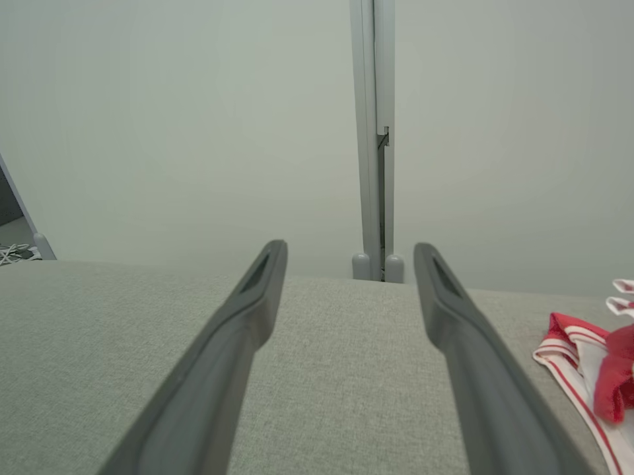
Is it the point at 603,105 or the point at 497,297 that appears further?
the point at 603,105

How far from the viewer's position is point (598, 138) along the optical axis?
17.22 inches

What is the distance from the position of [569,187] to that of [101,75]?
0.916 m

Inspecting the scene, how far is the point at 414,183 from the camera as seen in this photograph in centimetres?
57.1

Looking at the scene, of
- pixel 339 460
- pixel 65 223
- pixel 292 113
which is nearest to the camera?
pixel 339 460

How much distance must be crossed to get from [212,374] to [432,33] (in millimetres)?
550

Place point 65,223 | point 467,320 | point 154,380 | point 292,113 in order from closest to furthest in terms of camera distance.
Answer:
point 467,320 < point 154,380 < point 292,113 < point 65,223

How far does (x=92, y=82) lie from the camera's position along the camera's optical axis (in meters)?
0.710

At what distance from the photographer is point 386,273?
668mm

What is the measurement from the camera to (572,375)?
0.218 meters

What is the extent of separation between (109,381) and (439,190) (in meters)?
0.521

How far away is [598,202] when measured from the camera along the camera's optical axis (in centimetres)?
47.5

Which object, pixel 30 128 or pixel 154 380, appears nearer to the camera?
pixel 154 380

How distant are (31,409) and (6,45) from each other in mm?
871

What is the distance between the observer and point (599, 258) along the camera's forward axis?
511 mm

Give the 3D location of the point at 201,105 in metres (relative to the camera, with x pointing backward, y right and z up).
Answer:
(-0.646, -0.221, 0.257)

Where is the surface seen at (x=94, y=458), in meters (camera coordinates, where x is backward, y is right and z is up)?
(-0.219, -0.144, -0.143)

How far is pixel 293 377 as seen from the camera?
25.8 centimetres

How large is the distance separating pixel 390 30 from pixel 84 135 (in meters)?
0.714

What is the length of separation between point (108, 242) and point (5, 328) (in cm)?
60.4

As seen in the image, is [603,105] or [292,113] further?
[292,113]

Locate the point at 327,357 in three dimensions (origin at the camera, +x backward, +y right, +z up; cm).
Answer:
(-27.3, 1.0, -10.1)

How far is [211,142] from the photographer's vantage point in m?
0.677
